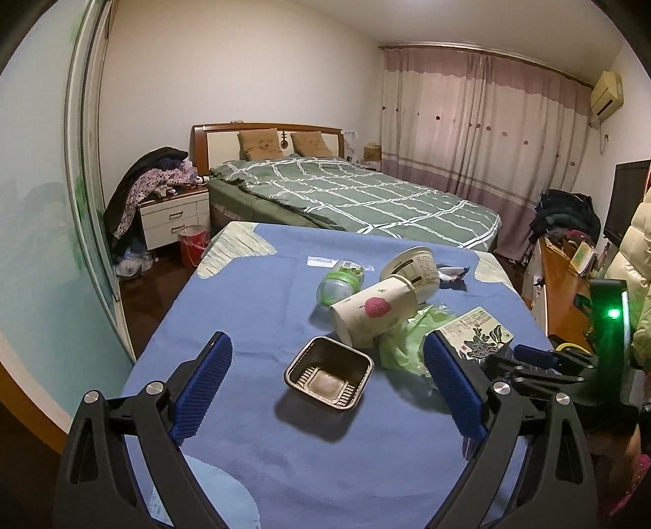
Can you see the dark square plastic tray? Answer yes or no.
Yes.
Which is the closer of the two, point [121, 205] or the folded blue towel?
Not visible.
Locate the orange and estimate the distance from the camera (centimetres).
Orange not visible.
